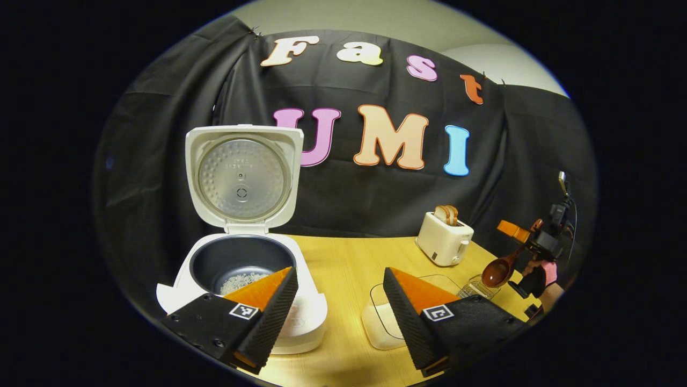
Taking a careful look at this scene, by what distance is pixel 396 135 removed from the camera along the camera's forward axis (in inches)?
25.88

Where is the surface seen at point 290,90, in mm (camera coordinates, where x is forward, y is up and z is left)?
(620, 566, 241)

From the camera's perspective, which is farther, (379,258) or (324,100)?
(324,100)

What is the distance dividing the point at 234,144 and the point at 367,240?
23.95 inches

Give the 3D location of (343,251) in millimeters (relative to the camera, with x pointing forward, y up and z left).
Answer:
(582, -212, -1)

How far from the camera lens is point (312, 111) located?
2.132ft

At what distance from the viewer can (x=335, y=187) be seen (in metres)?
0.737

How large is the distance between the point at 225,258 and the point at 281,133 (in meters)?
0.306

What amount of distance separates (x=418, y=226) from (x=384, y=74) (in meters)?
0.849

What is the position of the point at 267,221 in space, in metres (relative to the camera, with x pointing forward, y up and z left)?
(0.340, -0.057, 0.162)

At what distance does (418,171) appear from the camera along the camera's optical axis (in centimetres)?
71.6

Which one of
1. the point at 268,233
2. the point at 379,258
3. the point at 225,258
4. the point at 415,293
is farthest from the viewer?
the point at 379,258

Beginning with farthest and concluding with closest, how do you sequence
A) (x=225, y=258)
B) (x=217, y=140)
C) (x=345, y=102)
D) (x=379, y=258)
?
(x=345, y=102), (x=379, y=258), (x=225, y=258), (x=217, y=140)

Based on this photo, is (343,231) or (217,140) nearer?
(217,140)

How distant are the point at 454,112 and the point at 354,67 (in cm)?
54.0

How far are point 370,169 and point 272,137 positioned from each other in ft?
1.649

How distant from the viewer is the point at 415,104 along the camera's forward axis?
0.617 m

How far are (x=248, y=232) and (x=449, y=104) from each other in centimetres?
100.5

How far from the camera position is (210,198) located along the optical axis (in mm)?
278

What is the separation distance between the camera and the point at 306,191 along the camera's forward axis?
2.406 ft

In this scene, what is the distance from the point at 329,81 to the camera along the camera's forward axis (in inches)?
23.67

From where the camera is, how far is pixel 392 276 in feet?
0.406

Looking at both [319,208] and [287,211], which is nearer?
[287,211]
